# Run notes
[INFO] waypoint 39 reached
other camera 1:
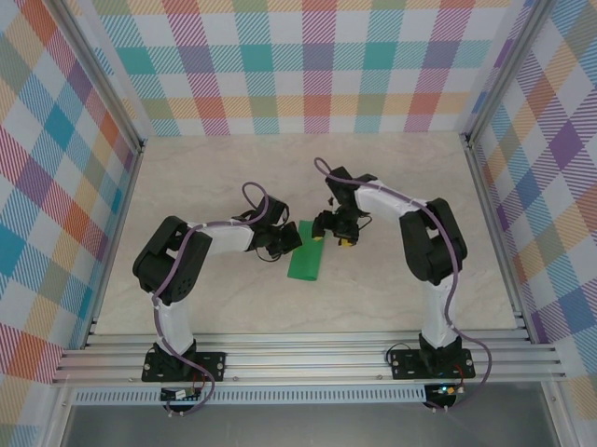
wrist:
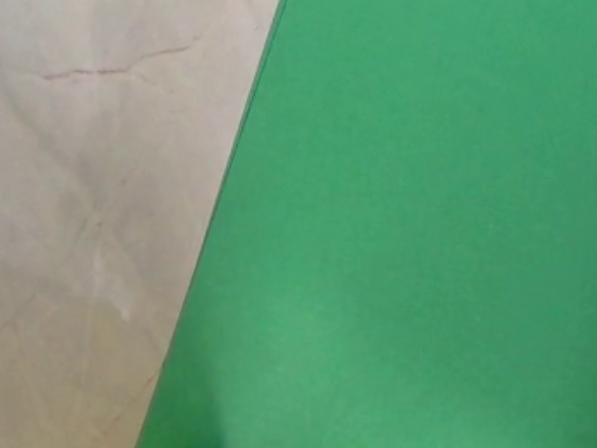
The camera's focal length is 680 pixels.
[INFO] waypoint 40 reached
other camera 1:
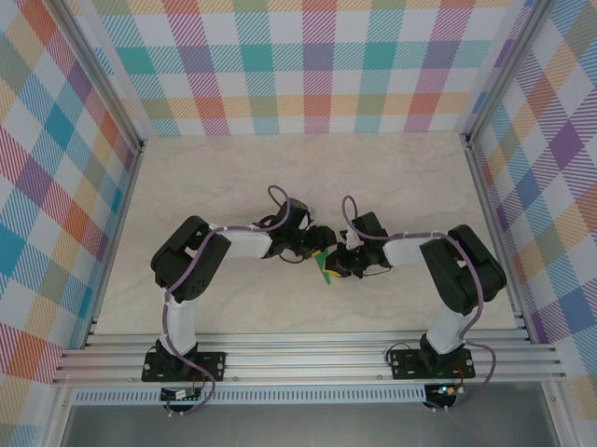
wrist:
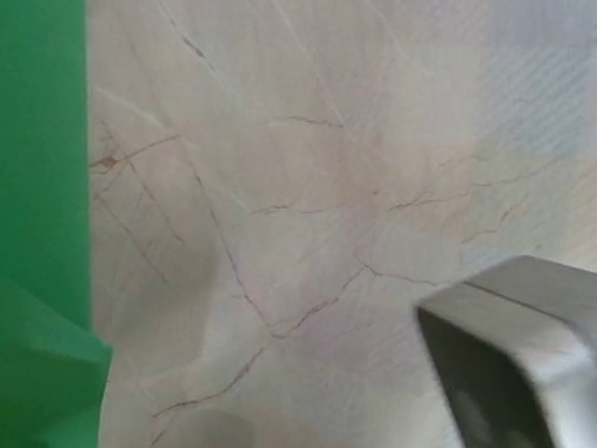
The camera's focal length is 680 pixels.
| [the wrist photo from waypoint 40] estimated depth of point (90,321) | 9.6 centimetres. |
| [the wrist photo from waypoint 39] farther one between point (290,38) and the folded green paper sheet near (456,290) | The folded green paper sheet near (456,290). |
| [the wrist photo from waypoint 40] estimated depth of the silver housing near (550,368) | 9.1 centimetres. |
